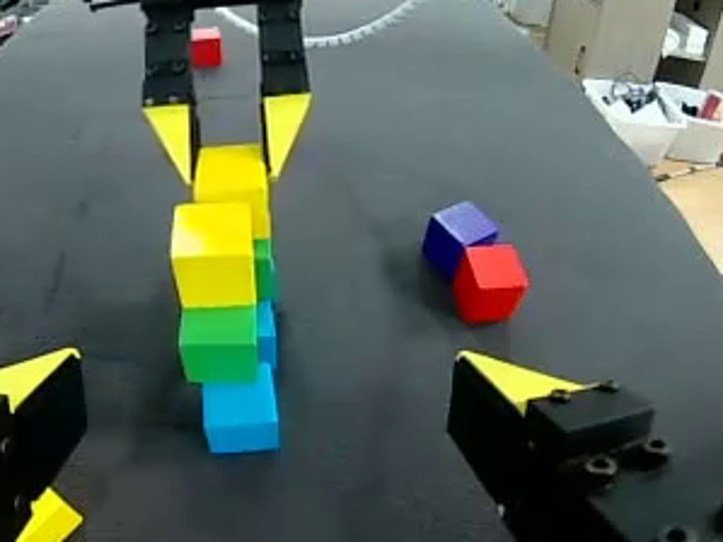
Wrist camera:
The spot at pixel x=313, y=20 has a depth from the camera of 56.6 cm.
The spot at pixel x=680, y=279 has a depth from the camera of 32.5 cm.
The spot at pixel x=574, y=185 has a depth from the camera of 38.7 cm.
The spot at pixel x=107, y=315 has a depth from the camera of 25.5 cm.
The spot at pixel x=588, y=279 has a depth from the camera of 31.7 cm.
